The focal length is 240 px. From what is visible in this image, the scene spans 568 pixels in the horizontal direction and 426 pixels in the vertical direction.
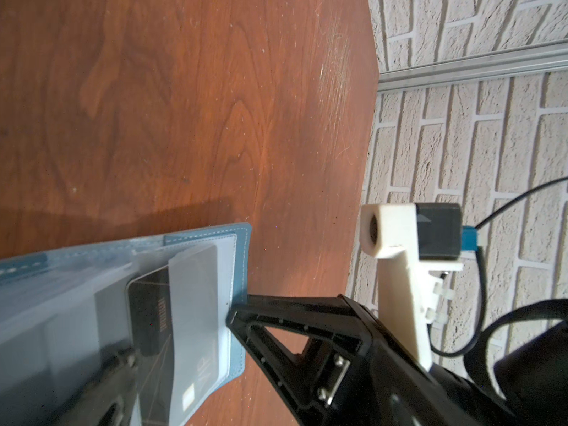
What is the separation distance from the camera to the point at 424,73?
59.1cm

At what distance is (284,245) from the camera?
24.9 centimetres

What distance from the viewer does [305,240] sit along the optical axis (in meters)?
0.300

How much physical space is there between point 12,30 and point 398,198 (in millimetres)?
644

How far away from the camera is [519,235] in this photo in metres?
0.513

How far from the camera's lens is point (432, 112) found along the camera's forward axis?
599 millimetres

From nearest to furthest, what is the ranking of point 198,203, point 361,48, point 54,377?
point 54,377
point 198,203
point 361,48

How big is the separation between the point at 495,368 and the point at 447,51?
59.5cm

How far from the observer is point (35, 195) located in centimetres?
7.0

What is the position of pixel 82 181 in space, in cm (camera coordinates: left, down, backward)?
(7.7, -1.1, -8.2)

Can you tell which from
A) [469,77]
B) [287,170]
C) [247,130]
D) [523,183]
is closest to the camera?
[247,130]

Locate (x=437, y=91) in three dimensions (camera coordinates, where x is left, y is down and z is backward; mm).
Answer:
(-342, -256, -600)

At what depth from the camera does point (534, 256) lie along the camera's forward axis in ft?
1.645

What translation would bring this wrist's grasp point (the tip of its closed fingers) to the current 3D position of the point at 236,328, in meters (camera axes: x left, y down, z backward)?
(0.019, 0.016, -0.059)

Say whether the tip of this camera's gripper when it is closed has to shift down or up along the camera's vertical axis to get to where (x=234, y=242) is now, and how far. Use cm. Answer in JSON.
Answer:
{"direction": "up", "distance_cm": 3.7}

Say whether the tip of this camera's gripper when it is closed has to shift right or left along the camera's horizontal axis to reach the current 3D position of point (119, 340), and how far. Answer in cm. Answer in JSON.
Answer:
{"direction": "left", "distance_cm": 5.0}

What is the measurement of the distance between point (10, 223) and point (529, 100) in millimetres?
756

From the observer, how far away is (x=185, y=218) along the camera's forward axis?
0.421 feet

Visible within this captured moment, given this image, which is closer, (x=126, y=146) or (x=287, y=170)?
(x=126, y=146)

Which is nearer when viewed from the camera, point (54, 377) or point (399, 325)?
point (54, 377)

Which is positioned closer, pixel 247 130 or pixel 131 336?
pixel 131 336

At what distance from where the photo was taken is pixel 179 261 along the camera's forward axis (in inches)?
4.43

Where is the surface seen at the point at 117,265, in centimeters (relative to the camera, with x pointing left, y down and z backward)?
(6.6, 1.9, -8.6)

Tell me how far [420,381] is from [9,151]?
0.141 metres

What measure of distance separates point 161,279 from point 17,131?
6.9cm

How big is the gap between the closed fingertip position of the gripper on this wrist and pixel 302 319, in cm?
5.9
